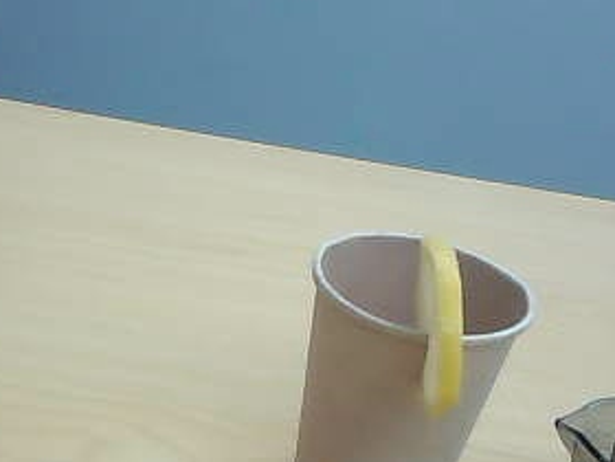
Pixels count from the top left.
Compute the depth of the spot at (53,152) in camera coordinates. 63.1 centimetres
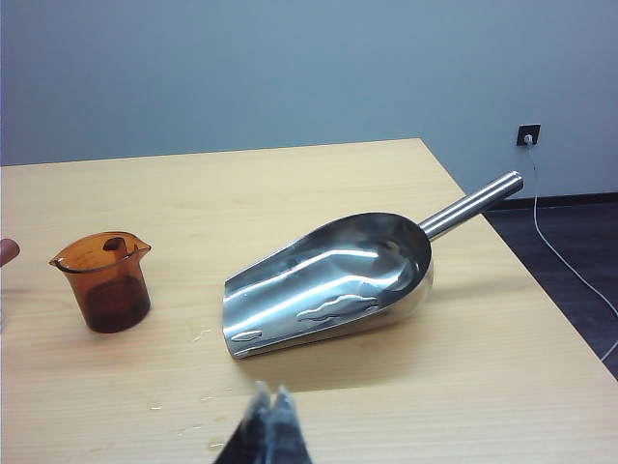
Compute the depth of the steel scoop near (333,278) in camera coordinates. 35.9 centimetres
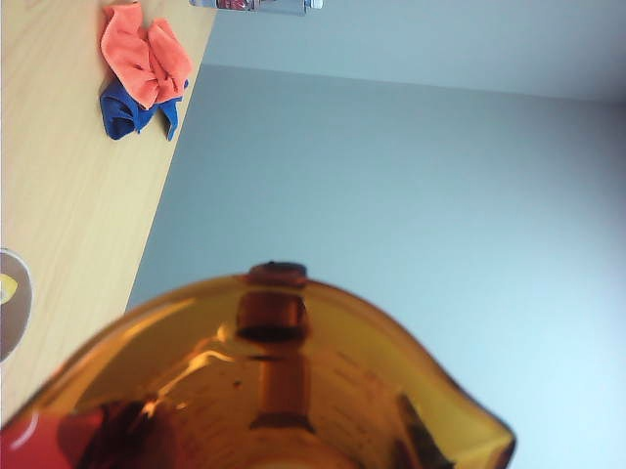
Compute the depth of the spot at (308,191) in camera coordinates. 209.4 centimetres
